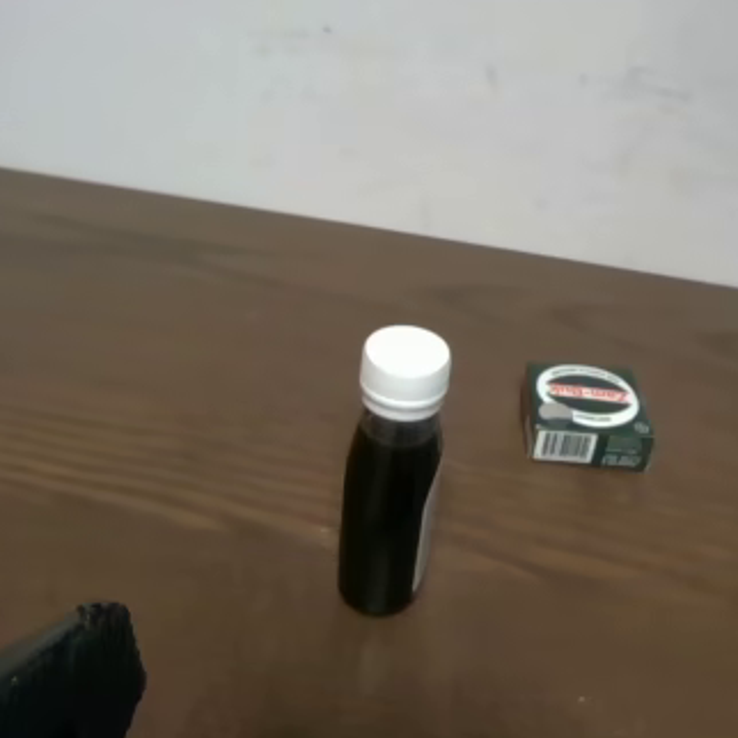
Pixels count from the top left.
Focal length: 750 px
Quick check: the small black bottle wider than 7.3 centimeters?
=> no
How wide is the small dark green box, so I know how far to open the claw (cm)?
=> 7
